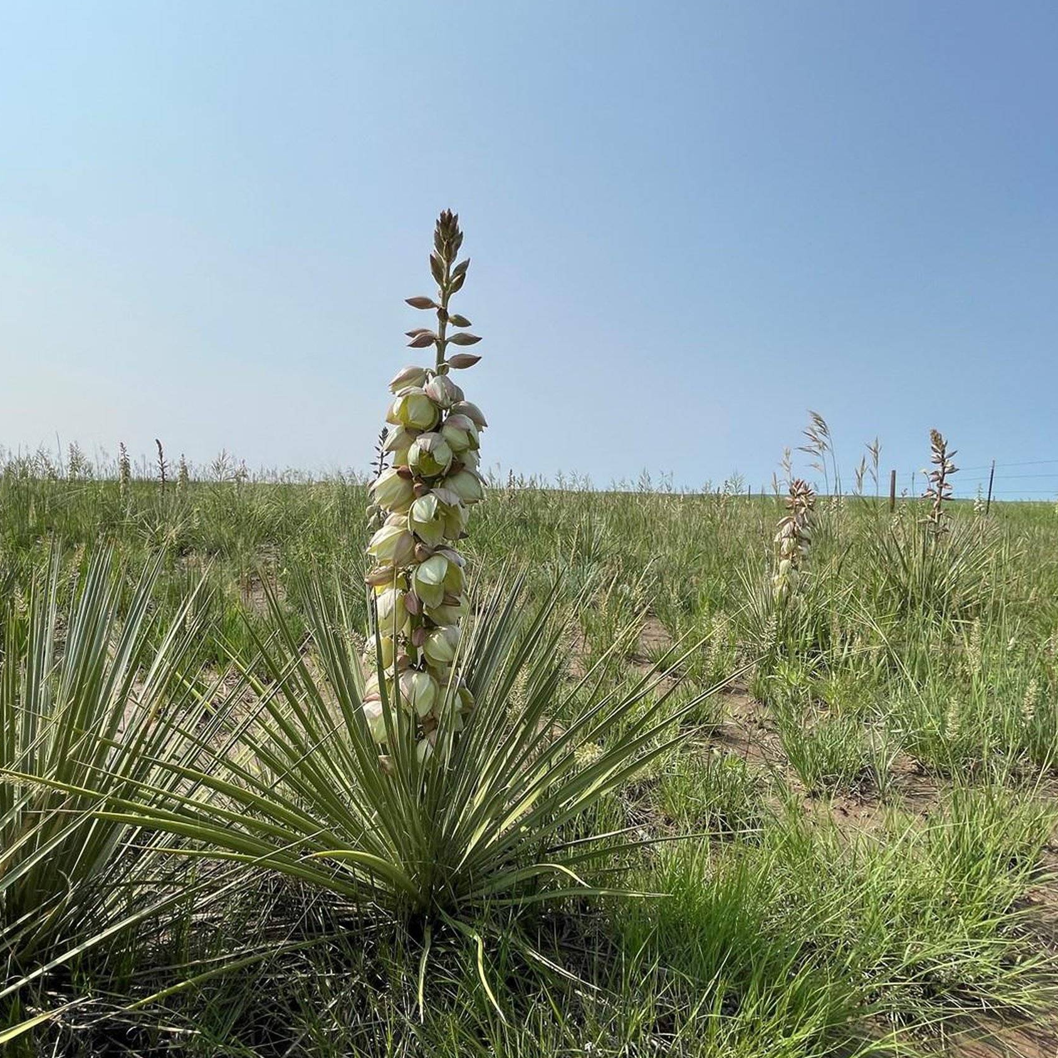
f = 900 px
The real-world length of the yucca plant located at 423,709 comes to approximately 78.0 centimetres.
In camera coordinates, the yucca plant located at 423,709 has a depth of 100.6 centimetres.
